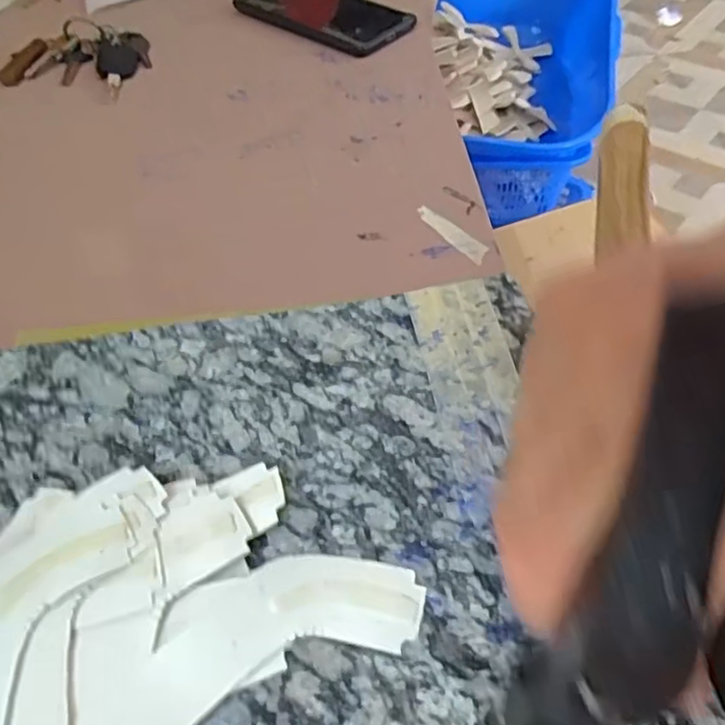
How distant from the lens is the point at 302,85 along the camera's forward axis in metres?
0.529

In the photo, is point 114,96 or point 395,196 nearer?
point 395,196

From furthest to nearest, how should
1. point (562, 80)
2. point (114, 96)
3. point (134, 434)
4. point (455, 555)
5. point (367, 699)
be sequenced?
1. point (562, 80)
2. point (114, 96)
3. point (134, 434)
4. point (455, 555)
5. point (367, 699)

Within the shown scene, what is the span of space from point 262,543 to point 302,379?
77 mm

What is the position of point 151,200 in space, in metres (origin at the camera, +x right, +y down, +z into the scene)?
(-0.149, -0.114, 0.476)

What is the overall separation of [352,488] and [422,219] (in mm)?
213

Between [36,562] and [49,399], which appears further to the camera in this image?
[49,399]

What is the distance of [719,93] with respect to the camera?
1.672 meters

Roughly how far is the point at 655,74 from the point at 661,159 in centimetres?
40.4

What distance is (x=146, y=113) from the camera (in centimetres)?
51.4

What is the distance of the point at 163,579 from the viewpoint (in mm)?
229

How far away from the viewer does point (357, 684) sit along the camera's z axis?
22.1cm

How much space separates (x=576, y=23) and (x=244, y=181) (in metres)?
1.015

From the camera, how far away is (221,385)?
0.300 m

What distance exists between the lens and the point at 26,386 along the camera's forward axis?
0.303 meters

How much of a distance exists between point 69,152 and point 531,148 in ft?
2.615

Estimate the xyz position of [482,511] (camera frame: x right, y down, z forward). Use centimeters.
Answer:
(4.5, 5.5, 25.7)

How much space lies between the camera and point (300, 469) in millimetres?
271

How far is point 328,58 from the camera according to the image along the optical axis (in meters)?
0.553

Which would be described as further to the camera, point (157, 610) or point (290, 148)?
point (290, 148)

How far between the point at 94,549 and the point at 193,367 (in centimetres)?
9.9

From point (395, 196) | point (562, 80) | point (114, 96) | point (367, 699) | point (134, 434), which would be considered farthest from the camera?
point (562, 80)

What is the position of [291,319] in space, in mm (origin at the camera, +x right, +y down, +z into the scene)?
(-34, -20, 323)
